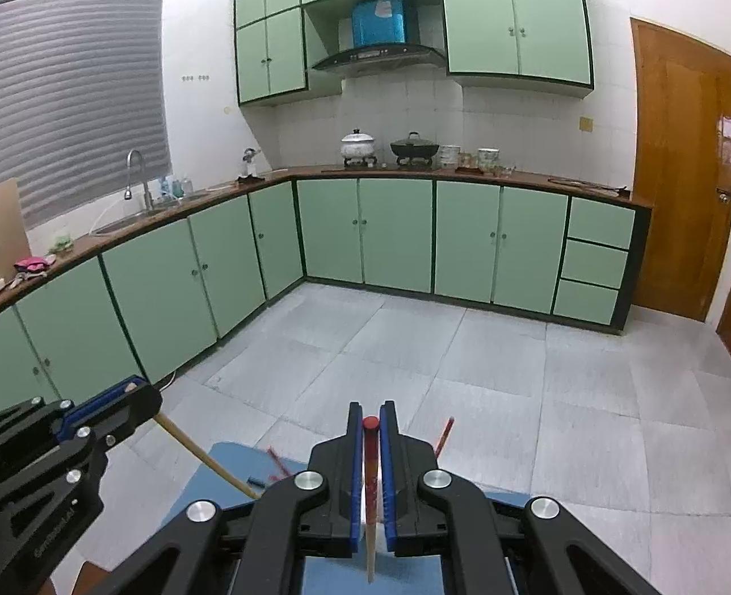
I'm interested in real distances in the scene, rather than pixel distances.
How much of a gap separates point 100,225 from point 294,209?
1276 mm

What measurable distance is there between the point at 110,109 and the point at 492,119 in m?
2.34

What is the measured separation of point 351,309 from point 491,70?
162.2cm

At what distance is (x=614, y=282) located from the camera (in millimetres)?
1554

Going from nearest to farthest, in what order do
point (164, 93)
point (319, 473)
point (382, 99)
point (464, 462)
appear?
point (319, 473) → point (464, 462) → point (164, 93) → point (382, 99)

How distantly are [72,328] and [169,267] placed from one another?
556 millimetres

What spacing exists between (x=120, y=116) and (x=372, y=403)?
6.846ft

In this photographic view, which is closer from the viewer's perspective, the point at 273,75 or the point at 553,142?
the point at 553,142

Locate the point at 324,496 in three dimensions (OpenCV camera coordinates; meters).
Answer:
(-0.010, 0.047, 0.073)

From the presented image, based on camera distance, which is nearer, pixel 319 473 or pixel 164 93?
pixel 319 473

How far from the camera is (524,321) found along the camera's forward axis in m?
1.87

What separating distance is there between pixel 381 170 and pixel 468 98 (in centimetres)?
82.0

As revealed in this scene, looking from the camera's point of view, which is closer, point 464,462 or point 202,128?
point 464,462

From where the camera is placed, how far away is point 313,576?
364mm

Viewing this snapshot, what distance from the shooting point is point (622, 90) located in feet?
4.76

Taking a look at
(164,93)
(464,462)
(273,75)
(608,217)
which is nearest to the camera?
(464,462)

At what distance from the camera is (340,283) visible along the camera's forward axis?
2.43 m

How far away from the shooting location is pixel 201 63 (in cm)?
182.0

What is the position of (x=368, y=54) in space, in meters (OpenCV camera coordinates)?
(0.009, -1.435, 1.688)

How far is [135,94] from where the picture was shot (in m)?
1.48

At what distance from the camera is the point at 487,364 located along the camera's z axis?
5.140 feet

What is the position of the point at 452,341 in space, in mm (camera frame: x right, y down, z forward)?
(447, 226, 1753)

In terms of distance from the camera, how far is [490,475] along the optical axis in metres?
1.02
